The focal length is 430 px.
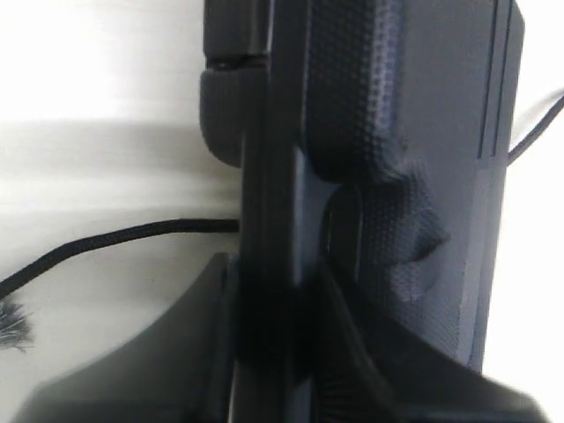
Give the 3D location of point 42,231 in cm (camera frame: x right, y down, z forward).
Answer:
(-11.5, 1.9, 21.1)

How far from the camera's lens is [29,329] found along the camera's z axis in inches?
8.44

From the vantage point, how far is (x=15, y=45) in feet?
0.652

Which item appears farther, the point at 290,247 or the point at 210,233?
the point at 210,233

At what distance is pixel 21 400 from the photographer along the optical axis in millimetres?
217

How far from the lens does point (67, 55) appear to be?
0.207 meters

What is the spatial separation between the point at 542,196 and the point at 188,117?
283 millimetres

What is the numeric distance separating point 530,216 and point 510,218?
0.022m

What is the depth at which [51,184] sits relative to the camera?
211 mm

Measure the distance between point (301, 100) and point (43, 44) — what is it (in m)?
0.163

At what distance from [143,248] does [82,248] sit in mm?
29

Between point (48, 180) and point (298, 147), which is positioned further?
point (48, 180)

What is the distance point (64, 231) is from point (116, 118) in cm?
6.1

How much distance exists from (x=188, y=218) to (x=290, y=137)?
5.94 inches

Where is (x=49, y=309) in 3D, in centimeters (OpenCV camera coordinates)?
(-11.4, 5.8, 21.7)

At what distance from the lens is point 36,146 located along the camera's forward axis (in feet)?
0.677

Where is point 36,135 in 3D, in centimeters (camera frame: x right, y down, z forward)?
(-11.4, -2.7, 20.6)

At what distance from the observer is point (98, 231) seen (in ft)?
0.726

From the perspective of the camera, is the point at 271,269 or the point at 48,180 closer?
the point at 271,269

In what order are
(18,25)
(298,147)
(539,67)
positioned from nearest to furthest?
(298,147)
(18,25)
(539,67)

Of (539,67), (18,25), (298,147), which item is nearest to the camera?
(298,147)

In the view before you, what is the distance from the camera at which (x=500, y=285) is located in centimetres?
34.0

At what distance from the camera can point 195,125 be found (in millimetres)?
233
